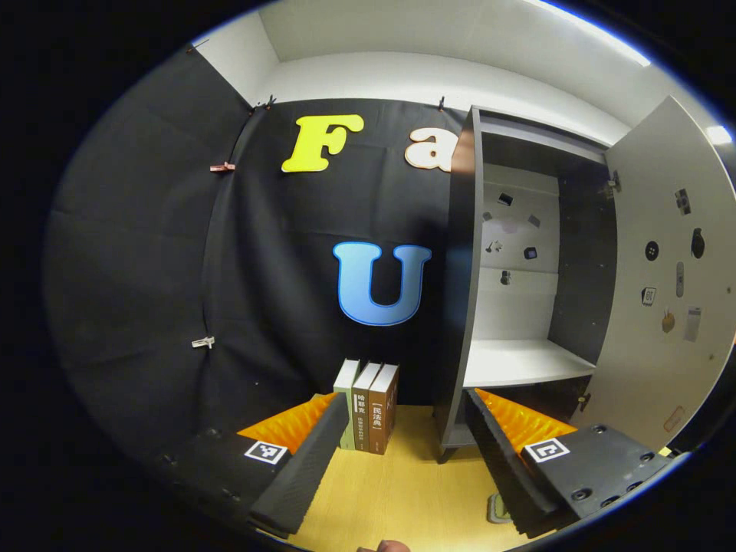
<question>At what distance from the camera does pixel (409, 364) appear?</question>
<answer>0.827 m</answer>
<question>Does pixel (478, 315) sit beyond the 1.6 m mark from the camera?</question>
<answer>No</answer>
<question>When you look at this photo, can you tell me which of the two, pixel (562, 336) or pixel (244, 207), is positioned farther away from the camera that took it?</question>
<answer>Pixel (244, 207)</answer>
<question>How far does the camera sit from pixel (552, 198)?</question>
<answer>0.624 m</answer>
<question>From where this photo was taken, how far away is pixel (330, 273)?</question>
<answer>0.834 m</answer>
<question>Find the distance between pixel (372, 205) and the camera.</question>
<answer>0.823 m</answer>
